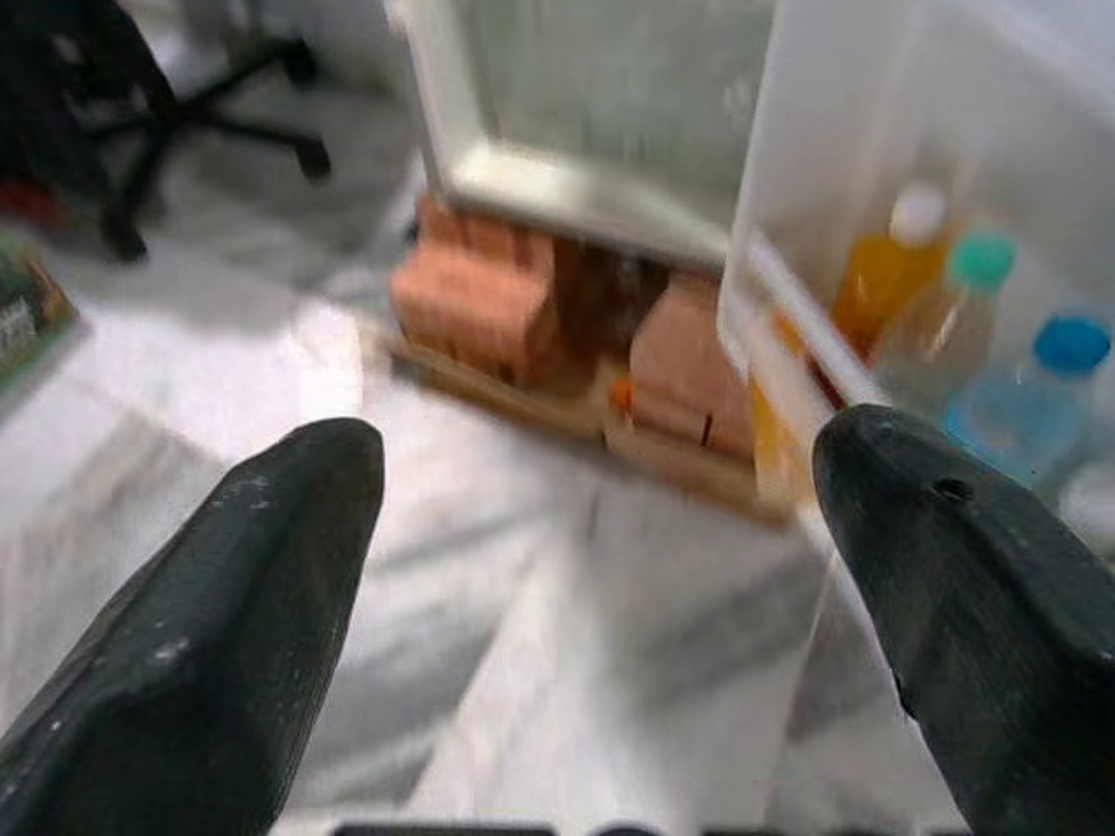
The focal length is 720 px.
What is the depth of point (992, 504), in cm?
6.9
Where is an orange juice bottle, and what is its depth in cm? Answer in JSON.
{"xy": [892, 262], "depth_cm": 42.4}
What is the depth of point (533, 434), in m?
0.879
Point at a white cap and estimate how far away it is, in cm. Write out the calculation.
Position in the image: (919, 213)
Endpoints: (909, 244), (929, 183)
Size in the image = sqrt((929 - 909)^2 + (244 - 183)^2) = 64 px
True size: about 3.7 cm
Depth = focal length * true size / size in the image = 720 * 3.7 / 64 = 41.6 cm
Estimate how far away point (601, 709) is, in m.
0.732
